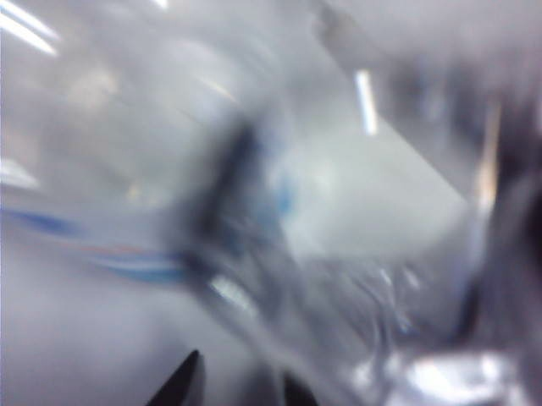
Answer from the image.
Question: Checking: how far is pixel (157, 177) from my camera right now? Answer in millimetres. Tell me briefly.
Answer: From the viewpoint of this photo, pixel (157, 177) is 137 millimetres away.

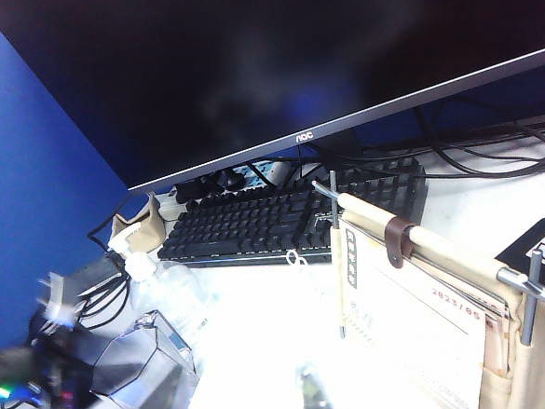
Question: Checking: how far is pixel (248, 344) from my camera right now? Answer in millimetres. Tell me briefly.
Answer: From the viewpoint of this photo, pixel (248, 344) is 501 millimetres away.

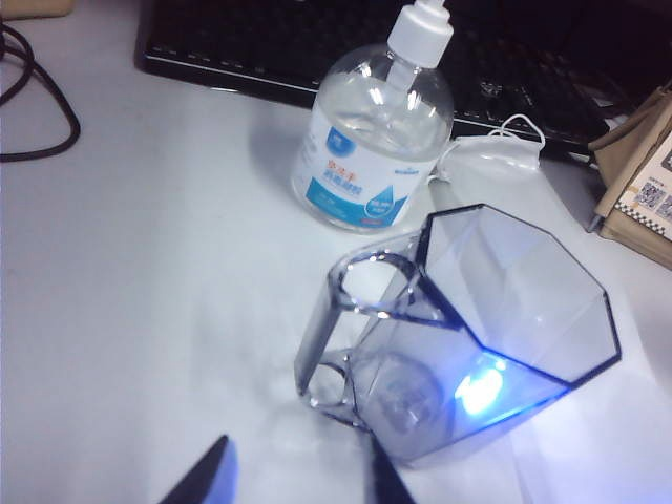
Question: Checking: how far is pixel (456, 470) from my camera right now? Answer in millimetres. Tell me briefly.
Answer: From the viewpoint of this photo, pixel (456, 470) is 228 millimetres away.

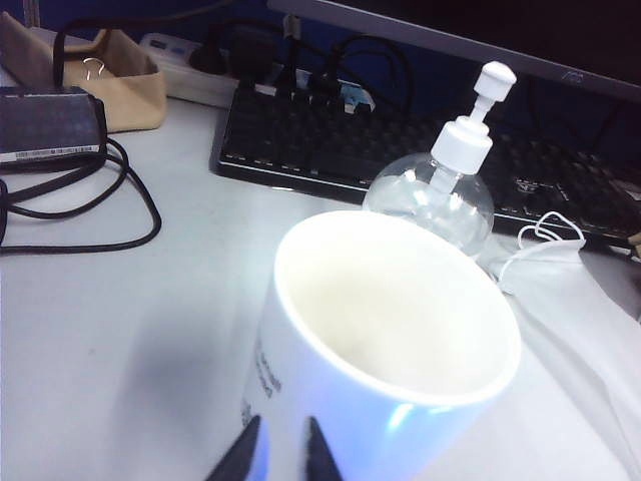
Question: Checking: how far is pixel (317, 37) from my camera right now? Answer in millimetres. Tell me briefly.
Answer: From the viewpoint of this photo, pixel (317, 37) is 532 millimetres away.

